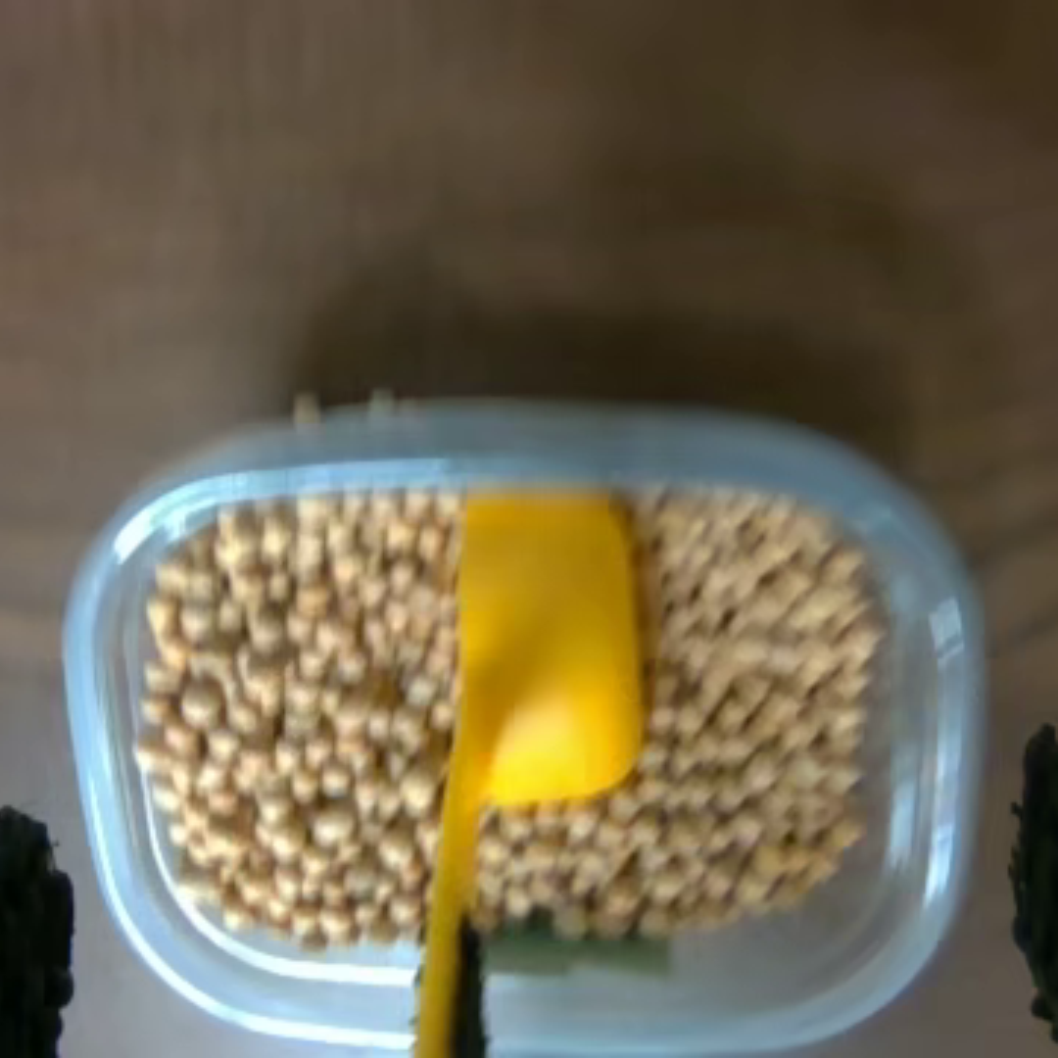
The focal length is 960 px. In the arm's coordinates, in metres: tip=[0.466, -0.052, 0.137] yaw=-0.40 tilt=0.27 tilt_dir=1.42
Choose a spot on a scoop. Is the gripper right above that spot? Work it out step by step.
Scoop: pixel (551, 709)
Spot straight below the gripper: (534, 658)
Gap right in the picture ≈ 0.003 m
Gap up in the picture ≈ -0.010 m
Picture right, in the arm's axes = (cos(yaw), sin(yaw)) = (cos(-0.40), sin(-0.40)) = (0.921, -0.389)
Picture up, in the arm's axes = (-sin(yaw), cos(yaw)) = (0.389, 0.921)
Move = gap right × picture right + gap up × picture up = 0.003 × (0.921, -0.389) + (-0.010) × (0.389, 0.921) = (-0.001, -0.010) m
Goal = tip + move = (0.466, -0.052) + (-0.001, -0.010) = (0.465, -0.062) m
Distance to move = √((-0.001)² + (-0.010)²) = 0.010 m
Lined up (within 0.02 m)? 0.010 < 0.02, so yes
